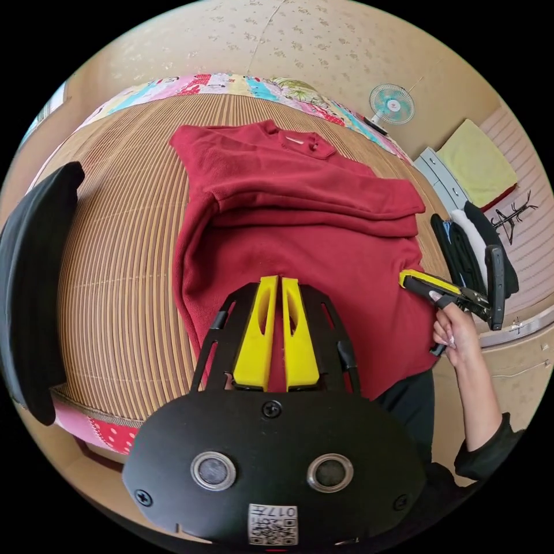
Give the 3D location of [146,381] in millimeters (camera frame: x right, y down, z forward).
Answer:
(-137, 102, 116)

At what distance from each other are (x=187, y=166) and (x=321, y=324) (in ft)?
0.967

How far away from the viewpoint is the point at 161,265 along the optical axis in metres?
0.159

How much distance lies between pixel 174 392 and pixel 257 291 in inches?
5.59

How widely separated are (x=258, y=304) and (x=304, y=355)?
1.65 inches

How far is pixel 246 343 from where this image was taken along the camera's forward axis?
0.076 metres

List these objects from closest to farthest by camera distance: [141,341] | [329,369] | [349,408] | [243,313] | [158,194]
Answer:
[349,408]
[329,369]
[243,313]
[141,341]
[158,194]

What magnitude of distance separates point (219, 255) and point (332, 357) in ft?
0.466

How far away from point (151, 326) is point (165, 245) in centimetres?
9.5

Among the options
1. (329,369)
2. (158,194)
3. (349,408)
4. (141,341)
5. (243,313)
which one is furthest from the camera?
(158,194)

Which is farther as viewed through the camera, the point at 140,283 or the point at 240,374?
the point at 140,283

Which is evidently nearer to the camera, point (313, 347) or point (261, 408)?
point (261, 408)

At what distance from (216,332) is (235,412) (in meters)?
0.045

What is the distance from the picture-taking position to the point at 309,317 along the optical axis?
91 millimetres

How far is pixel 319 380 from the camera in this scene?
0.205ft

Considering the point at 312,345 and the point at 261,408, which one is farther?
the point at 312,345

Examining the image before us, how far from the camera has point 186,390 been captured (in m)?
0.129

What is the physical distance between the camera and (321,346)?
75 millimetres

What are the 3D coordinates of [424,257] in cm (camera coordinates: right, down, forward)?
(40.2, -6.8, 34.1)

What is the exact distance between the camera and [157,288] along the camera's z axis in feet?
0.495

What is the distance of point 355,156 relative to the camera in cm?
43.1

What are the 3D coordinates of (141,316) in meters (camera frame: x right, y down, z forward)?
(-0.148, 0.037, 0.136)

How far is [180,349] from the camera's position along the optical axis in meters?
0.142
